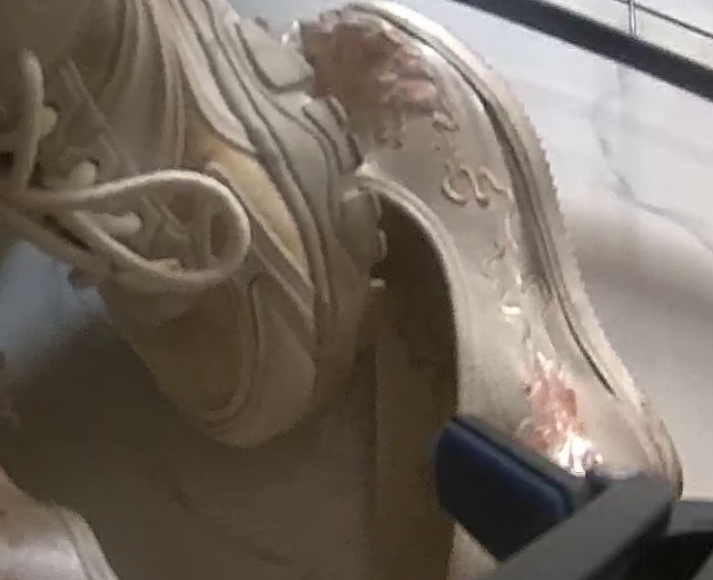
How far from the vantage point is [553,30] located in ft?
1.38

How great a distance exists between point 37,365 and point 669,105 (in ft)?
1.11

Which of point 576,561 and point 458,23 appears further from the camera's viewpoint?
point 458,23

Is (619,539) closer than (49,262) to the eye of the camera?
Yes

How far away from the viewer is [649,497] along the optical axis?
0.319ft

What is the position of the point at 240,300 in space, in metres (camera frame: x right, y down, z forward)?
(-0.032, 0.003, 0.231)

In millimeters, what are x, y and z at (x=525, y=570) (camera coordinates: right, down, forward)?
(19, 29, 82)

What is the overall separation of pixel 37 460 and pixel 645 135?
0.32 metres

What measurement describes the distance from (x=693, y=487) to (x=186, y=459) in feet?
0.68

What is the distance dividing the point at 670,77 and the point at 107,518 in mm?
359

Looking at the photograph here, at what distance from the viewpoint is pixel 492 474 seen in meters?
0.13

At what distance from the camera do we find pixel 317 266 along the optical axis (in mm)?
237

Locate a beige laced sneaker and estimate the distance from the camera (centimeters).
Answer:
(112, 91), 20.4 centimeters

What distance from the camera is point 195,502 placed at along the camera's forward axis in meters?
0.28

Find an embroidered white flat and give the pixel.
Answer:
(489, 248)

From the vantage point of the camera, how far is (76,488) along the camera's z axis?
268 mm

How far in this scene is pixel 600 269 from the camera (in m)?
0.36

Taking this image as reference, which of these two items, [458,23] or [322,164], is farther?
[458,23]

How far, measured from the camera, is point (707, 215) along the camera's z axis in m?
0.39
